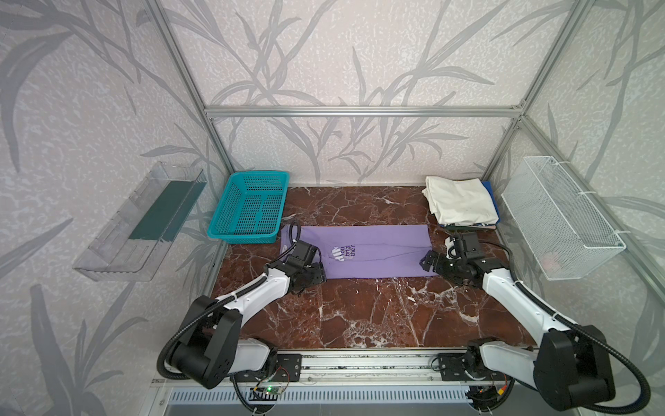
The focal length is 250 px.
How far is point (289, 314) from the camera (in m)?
0.85
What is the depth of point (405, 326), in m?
0.83
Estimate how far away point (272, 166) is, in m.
1.20
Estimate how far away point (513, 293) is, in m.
0.52
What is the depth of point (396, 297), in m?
0.89
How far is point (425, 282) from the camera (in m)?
0.93
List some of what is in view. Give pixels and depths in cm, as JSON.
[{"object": "teal plastic basket", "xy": [251, 210], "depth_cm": 114.3}, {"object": "folded cream t-shirt", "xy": [466, 201], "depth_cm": 106.1}, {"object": "folded blue t-shirt", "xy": [488, 184], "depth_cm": 120.3}]
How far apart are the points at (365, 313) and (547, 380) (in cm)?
51.9
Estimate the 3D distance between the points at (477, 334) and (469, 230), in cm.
41.0
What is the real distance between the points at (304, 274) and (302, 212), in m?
0.49
